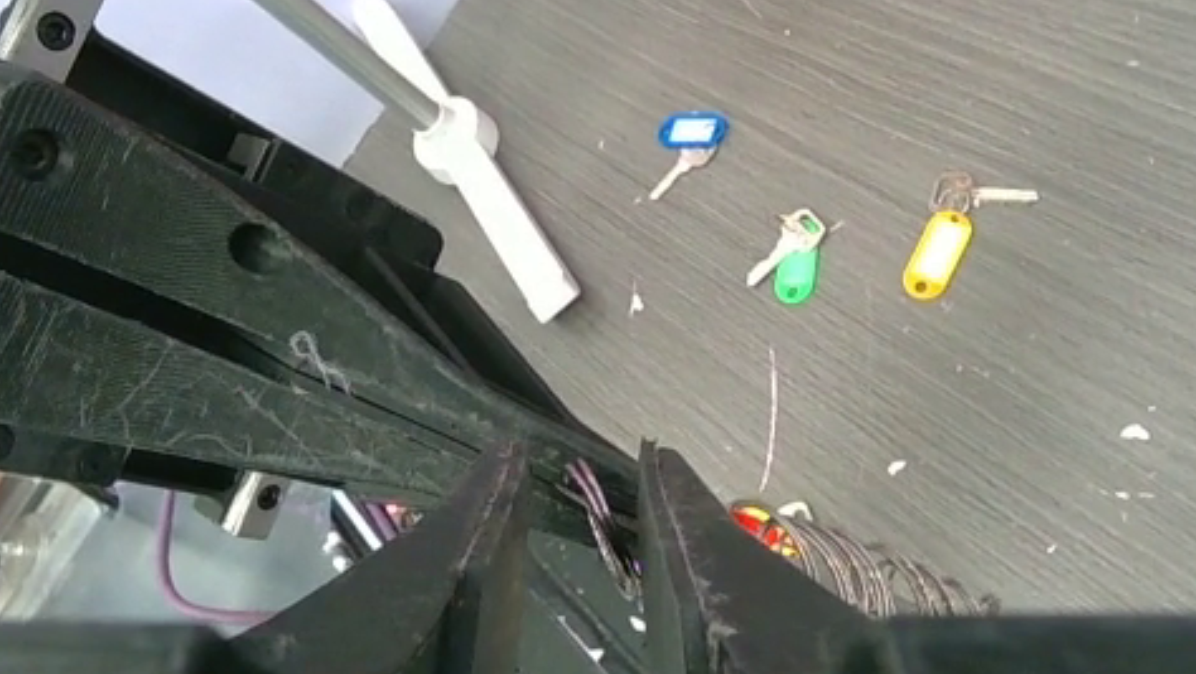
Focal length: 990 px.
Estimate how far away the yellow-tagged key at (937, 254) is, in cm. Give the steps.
Physical size: about 4.9 cm
Endpoints: (915, 299), (958, 213)
Apparent size = sqrt((958 - 915)^2 + (299 - 213)^2) = 96 px
Depth = focal length * physical size / apparent size = 990 * 4.9 / 96 = 50.5 cm
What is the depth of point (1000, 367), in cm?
47.5
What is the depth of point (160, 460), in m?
0.192
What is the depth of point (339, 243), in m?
0.194
